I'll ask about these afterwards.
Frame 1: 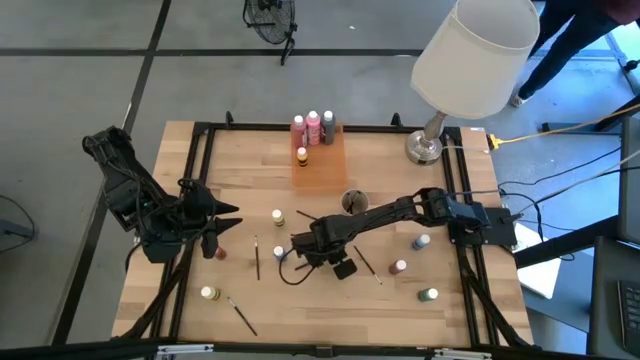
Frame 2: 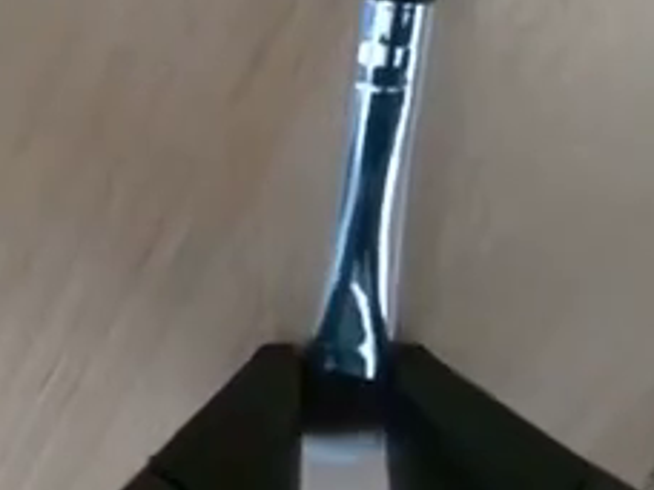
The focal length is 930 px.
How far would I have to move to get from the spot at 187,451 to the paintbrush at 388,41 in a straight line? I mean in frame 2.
about 3.8 centimeters
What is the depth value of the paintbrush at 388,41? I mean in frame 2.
about 7.9 centimeters
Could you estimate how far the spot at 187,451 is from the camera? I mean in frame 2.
about 7.7 centimeters
